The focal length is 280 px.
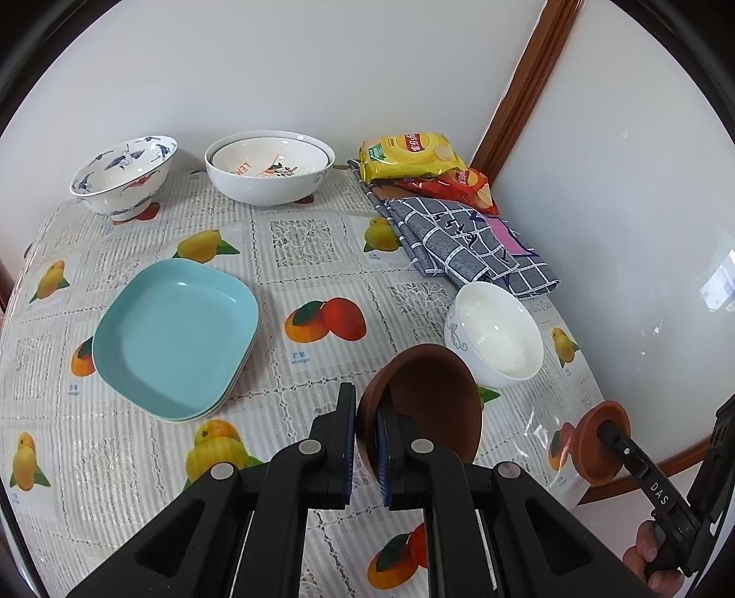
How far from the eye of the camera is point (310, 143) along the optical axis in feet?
1.321

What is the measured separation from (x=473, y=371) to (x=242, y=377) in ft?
0.697

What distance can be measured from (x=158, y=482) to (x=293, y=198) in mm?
360

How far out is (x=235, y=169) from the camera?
0.375 meters

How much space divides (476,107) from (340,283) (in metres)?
0.564

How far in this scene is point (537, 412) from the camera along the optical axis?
0.955 feet

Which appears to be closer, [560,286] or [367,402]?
[367,402]

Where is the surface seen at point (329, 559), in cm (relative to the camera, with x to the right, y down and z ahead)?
(-2.6, 18.4, 15.9)

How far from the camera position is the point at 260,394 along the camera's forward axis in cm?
22.5

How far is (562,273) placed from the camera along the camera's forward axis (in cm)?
50.9

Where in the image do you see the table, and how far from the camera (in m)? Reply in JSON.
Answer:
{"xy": [322, 239], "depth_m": 0.353}

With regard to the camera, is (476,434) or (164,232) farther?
(164,232)

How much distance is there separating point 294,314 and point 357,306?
0.070 m

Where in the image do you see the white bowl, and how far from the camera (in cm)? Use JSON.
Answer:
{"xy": [494, 334], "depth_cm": 31.5}

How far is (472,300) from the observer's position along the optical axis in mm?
301

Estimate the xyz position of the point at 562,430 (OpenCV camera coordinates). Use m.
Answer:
(0.264, 0.146, 0.285)

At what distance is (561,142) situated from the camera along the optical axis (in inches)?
16.35

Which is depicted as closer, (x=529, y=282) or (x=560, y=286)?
(x=529, y=282)

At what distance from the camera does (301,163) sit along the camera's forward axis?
16.21 inches

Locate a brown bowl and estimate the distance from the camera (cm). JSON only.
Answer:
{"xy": [432, 405], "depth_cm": 13.7}
